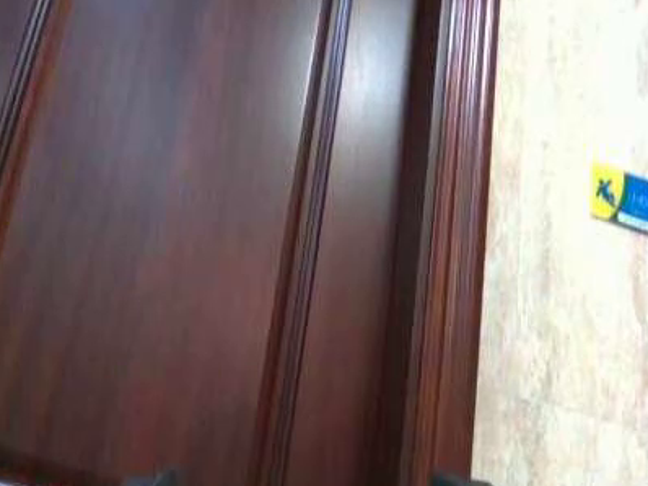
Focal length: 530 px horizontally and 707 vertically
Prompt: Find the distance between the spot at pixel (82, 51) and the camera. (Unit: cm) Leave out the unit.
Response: 74.8

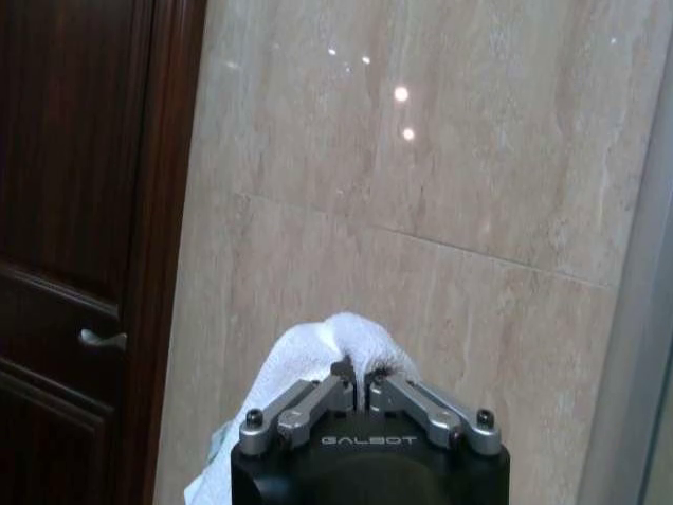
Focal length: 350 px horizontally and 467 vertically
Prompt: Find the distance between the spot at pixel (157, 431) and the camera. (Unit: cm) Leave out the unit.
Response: 45.7

